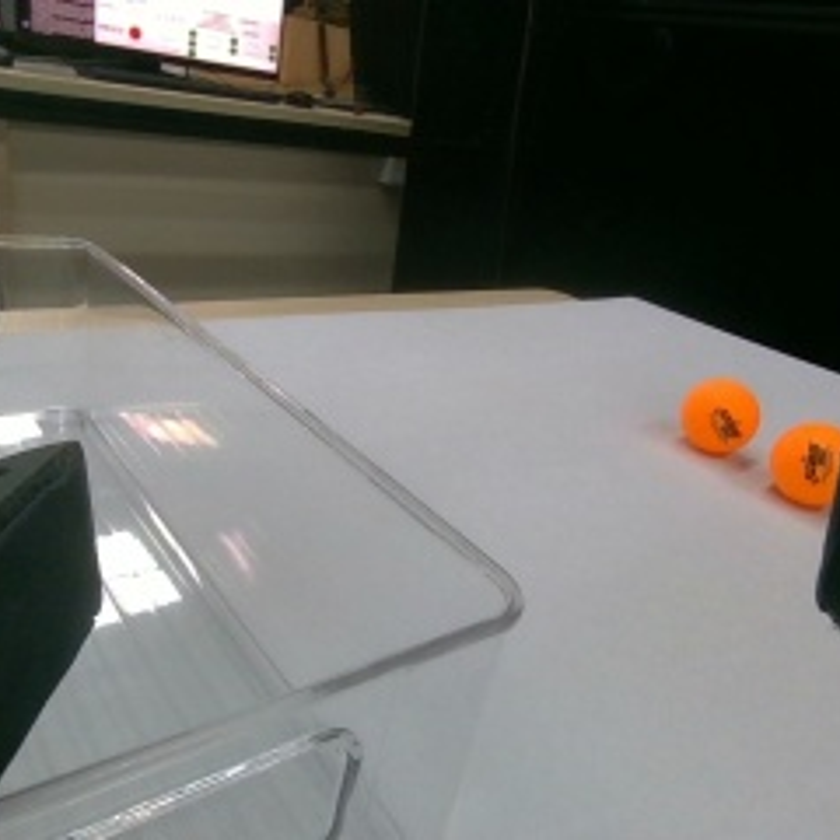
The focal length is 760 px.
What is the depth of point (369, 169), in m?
1.84
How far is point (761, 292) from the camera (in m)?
1.05
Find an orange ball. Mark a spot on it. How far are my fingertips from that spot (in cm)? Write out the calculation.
Where the fingertips would meet: pixel (446, 470), depth ≈ 11.4 cm
Orange ball: pixel (719, 411), depth ≈ 39.2 cm
Forward = object depth - fingertip depth = 39.2 - 11.4 = 27.8 cm
Right of the fingertips ≈ 16.5 cm
Down from the fingertips ≈ -1.2 cm
Distance = sqrt(forward^2 + right^2 + down^2) = sqrt(27.8^2 + 16.5^2 + (-1.2)^2) = 32.4 cm
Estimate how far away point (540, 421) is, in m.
0.41
